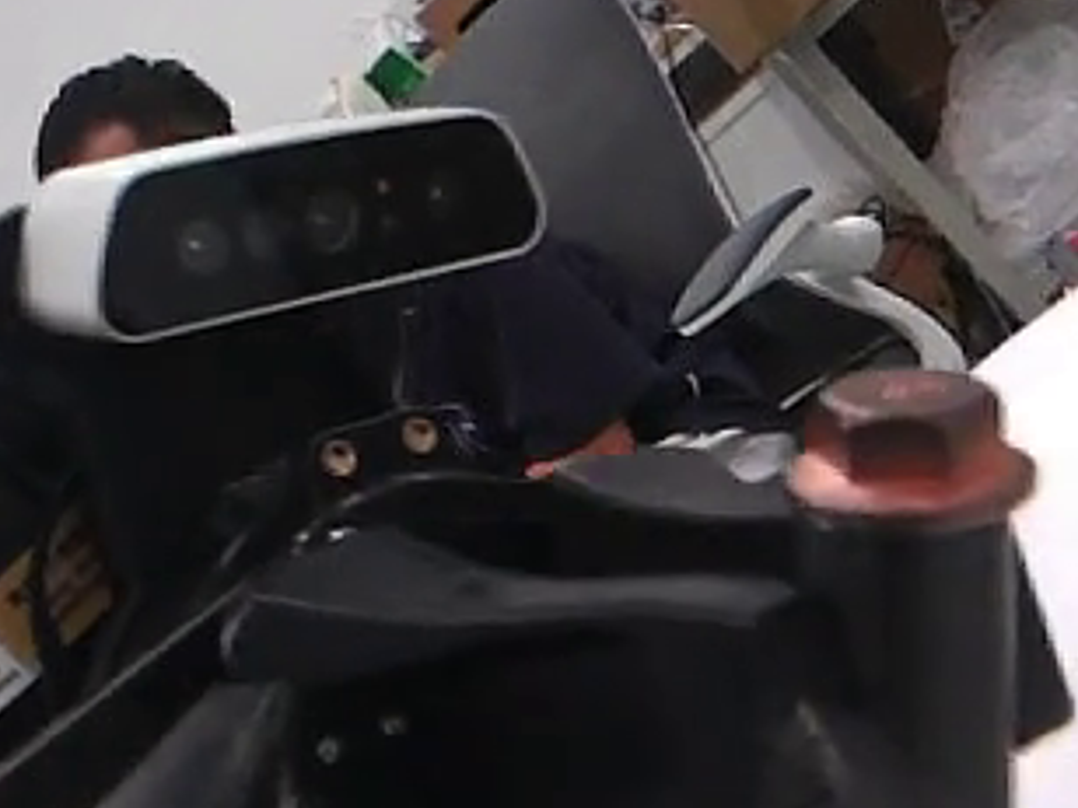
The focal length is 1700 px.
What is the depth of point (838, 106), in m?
2.19
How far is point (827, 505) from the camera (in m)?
0.13
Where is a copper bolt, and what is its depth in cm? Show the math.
Location: (904, 445)
Edge pixels: (806, 449), (1016, 449)
Size in pixels = 1016 - 806 = 210 px
True size: about 1.6 cm
Distance = focal length * true size / size in pixels = 1700 * 1.6 / 210 = 13.0 cm
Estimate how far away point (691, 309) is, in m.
1.60
